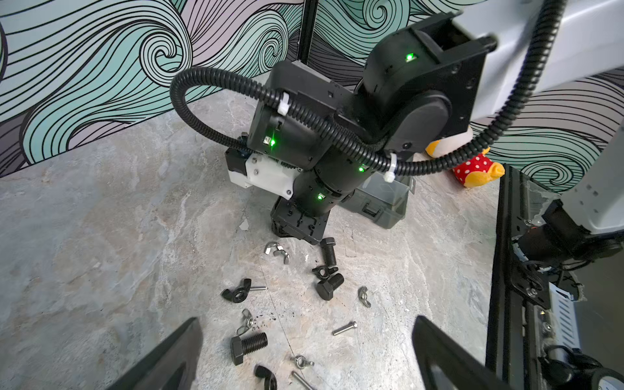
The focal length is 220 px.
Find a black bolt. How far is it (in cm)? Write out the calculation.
Position in the image: (241, 347)
Opposite edges: (230, 351), (265, 346)
Size in pixels = sqrt((265 - 230)^2 + (351 - 346)^2) = 35 px
True size: about 3.9 cm
Depth = focal length * true size / size in pixels = 220 * 3.9 / 35 = 24.5 cm
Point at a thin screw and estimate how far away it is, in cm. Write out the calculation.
Position in the image: (352, 325)
Opposite edges: (332, 332), (357, 323)
Size in pixels = sqrt((357 - 332)^2 + (332 - 323)^2) = 27 px
True size: about 3.7 cm
Depth = focal length * true size / size in pixels = 220 * 3.7 / 27 = 30.1 cm
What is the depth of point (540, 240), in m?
0.394
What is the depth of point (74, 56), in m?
0.345
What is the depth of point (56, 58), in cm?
33.0
